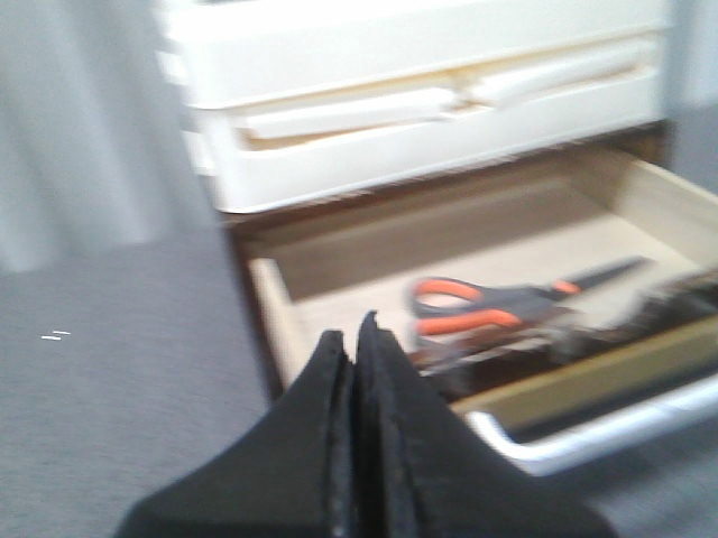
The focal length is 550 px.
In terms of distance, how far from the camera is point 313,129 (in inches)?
12.86

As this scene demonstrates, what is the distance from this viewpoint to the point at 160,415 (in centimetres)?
48.4

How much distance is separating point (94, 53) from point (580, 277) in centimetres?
59.1

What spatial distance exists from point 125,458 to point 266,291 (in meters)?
0.225

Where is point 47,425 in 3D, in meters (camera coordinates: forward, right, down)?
(0.486, -0.274, 0.159)

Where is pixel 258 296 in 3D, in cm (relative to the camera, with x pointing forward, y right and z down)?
(35.4, -6.5, 3.4)

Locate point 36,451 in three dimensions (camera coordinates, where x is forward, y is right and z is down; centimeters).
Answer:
(46.2, -27.0, 17.3)

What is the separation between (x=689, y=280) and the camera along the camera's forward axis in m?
0.272

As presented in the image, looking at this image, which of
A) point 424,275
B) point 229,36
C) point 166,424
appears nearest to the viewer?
point 229,36

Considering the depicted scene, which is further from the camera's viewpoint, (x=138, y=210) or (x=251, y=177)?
(x=138, y=210)

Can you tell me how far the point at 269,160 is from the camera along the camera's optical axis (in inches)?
12.86

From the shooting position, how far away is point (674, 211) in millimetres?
403

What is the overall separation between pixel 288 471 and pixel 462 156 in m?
0.321

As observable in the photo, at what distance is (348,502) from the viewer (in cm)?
7.4

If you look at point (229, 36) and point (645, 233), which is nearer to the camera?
point (229, 36)

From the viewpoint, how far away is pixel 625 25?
14.49 inches

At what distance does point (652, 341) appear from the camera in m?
0.279

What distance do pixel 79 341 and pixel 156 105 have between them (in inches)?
11.92

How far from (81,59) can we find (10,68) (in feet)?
0.248

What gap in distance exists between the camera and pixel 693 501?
0.368 metres

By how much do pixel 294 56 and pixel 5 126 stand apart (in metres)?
0.518

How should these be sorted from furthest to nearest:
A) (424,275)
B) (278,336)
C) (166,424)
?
(166,424)
(424,275)
(278,336)
